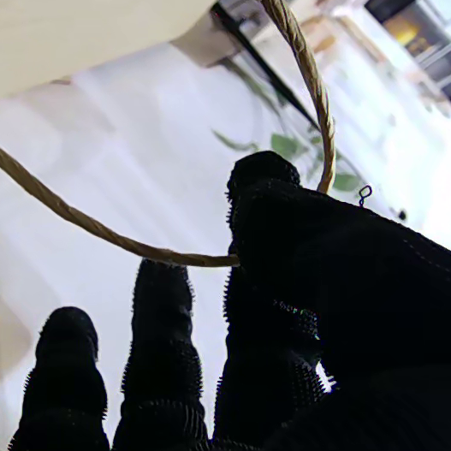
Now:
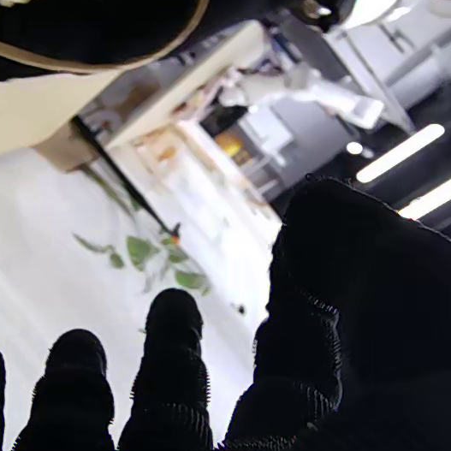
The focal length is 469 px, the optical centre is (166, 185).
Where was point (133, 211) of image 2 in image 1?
[280, 108]
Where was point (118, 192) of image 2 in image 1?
[263, 87]
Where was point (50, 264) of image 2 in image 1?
[188, 160]
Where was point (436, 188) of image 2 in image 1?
out of view
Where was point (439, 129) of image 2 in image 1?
out of view
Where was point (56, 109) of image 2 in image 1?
out of view
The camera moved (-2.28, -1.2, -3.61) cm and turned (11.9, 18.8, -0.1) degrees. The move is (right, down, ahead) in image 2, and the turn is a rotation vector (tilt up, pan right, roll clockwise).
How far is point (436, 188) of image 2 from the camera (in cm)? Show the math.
In image 1: out of view, so can't triangulate
Depth: about 385.4 cm
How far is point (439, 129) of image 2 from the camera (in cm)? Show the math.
In image 1: out of view, so can't triangulate
Depth: about 386.5 cm
